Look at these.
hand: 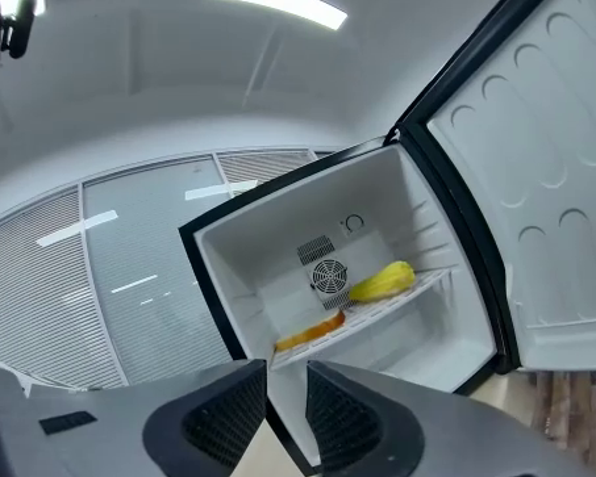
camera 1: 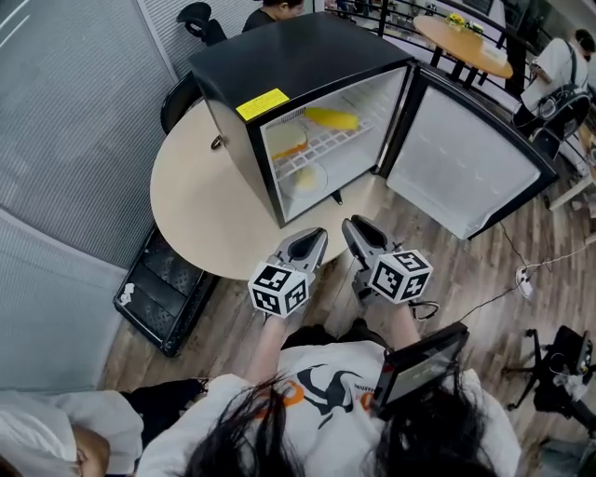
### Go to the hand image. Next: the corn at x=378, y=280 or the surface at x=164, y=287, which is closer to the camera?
the corn at x=378, y=280

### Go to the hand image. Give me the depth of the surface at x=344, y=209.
48.9 cm

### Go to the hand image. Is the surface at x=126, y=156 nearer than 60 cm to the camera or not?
nope

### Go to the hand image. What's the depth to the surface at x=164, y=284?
105.4 cm

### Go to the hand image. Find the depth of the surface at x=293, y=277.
46.7 cm

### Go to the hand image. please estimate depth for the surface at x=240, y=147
179.8 cm

